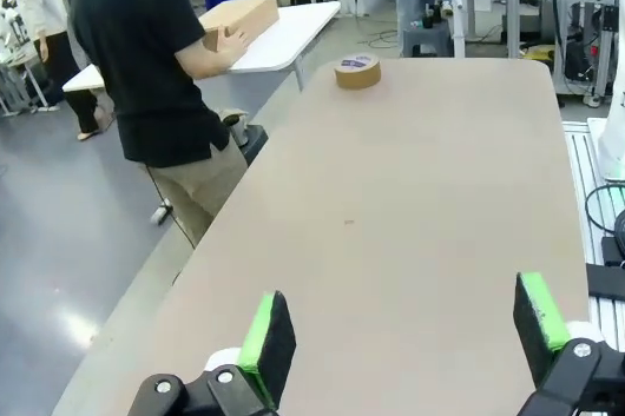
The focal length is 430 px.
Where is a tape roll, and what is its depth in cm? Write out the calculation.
Location: (357, 68)
Endpoints: (335, 75), (380, 68)
Size in pixels = sqrt((380 - 335)^2 + (75 - 68)^2) = 46 px
Actual size: about 10.3 cm
Depth = focal length * actual size / size in pixels = 430 * 10.3 / 46 = 96.3 cm
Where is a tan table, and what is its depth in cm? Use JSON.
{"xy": [386, 223], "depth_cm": 64.0}
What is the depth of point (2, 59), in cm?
306.0
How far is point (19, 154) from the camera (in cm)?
264.8
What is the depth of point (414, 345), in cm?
48.3
